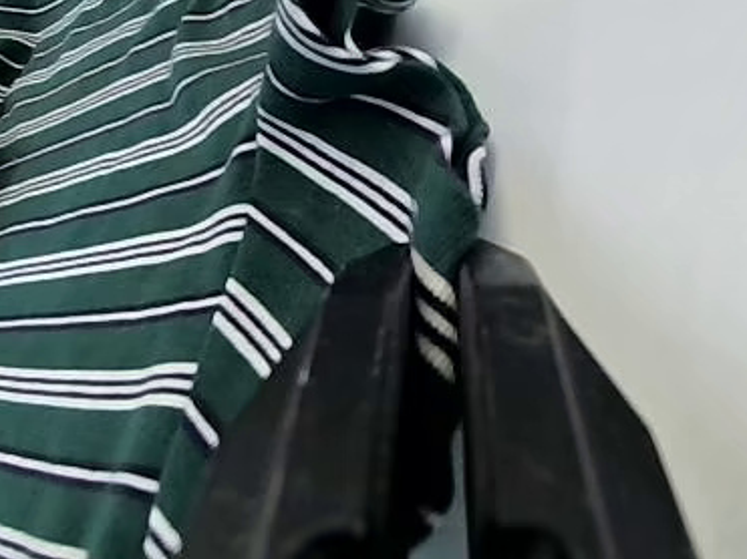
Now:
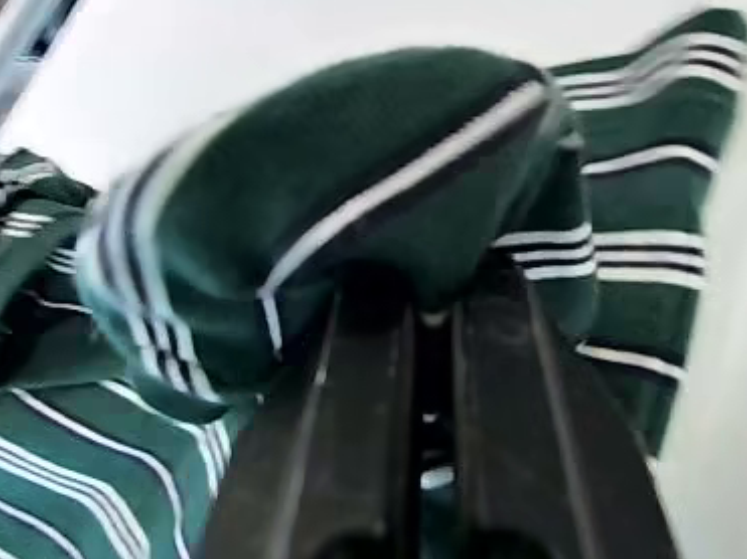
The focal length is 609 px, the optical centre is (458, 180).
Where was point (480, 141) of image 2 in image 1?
moved
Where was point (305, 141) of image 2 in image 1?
moved
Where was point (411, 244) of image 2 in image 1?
moved
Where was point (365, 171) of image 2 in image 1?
moved
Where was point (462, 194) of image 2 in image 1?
moved
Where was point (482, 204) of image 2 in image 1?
moved
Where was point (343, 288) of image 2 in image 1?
on the gripper
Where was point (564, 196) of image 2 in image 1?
on the gripper
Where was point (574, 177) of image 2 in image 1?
on the gripper
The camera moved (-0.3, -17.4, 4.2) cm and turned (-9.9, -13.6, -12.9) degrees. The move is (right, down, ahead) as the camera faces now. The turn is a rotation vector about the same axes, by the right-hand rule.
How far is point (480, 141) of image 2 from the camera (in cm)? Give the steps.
Same point in image 1: it moved, so can't triangulate
Depth by eye ≈ 7.3 cm
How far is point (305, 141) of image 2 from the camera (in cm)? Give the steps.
Same point in image 1: it moved, so can't triangulate
Depth by eye ≈ 7.4 cm
